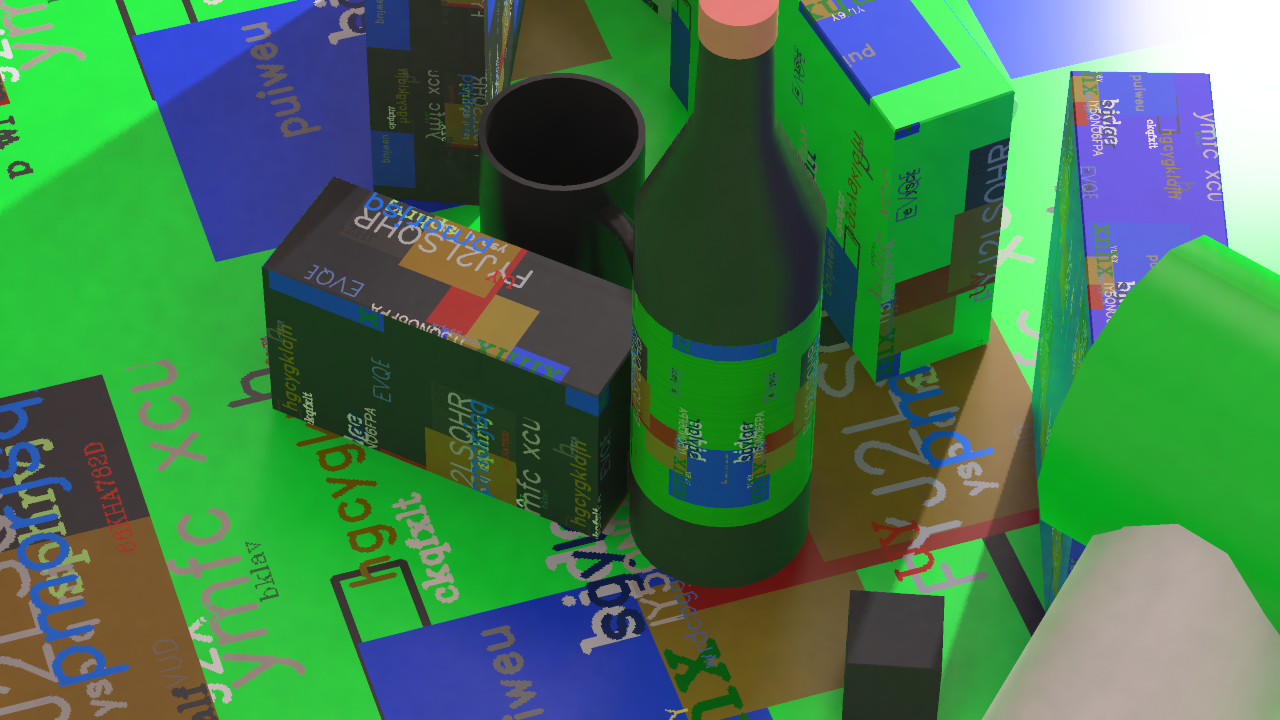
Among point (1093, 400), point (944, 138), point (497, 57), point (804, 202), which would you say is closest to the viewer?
point (1093, 400)

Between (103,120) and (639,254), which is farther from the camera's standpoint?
(103,120)

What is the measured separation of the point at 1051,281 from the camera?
70.95 inches

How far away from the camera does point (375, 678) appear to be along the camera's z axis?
5.831 feet

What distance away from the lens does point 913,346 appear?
1883mm

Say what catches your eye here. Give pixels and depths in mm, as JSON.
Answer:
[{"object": "bottle", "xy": [726, 322], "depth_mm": 1690}, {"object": "box", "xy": [454, 354], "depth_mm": 1787}]

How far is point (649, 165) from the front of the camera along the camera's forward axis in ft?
6.49

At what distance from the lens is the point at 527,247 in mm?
1855

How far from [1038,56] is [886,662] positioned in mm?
404

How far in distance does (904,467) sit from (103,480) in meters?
0.34

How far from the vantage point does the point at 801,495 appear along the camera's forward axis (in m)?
1.80

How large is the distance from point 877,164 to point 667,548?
182 mm

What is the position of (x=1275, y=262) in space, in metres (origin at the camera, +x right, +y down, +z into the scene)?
(0.285, -0.044, 1.942)

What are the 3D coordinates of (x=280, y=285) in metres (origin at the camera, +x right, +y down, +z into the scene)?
(-0.151, -0.031, 1.812)

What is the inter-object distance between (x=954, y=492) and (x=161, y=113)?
16.59 inches

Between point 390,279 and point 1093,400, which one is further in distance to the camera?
point 390,279

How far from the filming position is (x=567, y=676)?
1.78 m

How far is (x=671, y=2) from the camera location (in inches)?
79.90
